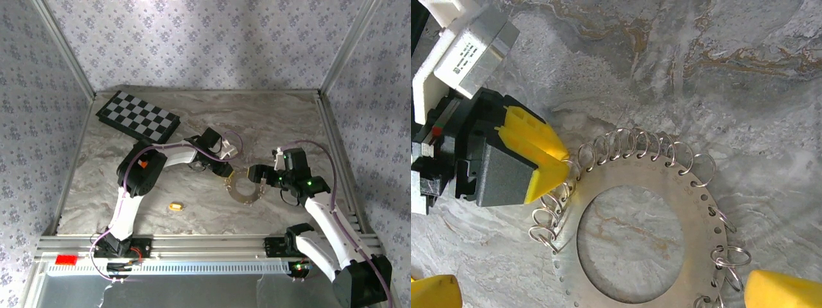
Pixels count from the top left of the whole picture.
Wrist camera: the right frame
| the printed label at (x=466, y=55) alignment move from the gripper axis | left: 68 millimeters, up: 66 millimeters |
